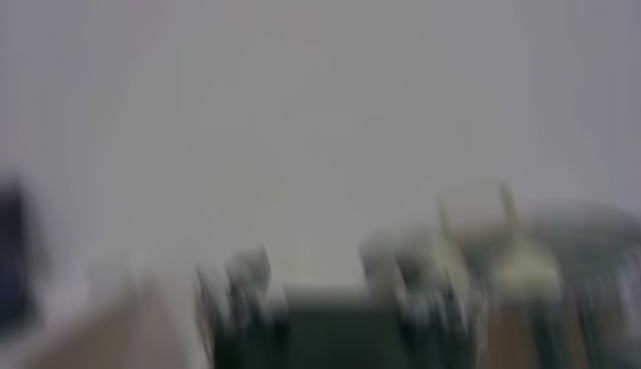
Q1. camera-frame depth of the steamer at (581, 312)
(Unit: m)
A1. Around 0.278 m.

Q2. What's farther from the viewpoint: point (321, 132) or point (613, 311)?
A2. Point (321, 132).

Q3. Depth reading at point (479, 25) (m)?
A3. Around 0.655 m.

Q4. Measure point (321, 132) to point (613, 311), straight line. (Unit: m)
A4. Around 0.546 m.

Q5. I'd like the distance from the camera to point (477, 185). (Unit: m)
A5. Around 0.692 m.

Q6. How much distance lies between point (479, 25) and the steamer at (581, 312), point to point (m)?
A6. Around 0.578 m.

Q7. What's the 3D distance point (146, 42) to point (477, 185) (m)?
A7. Around 0.772 m.

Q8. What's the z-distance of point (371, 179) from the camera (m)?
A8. Around 0.712 m.

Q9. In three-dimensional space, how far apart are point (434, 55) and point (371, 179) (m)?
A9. Around 0.286 m.

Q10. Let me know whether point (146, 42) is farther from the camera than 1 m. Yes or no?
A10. No.

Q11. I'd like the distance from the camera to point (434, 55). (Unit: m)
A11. Around 0.673 m.

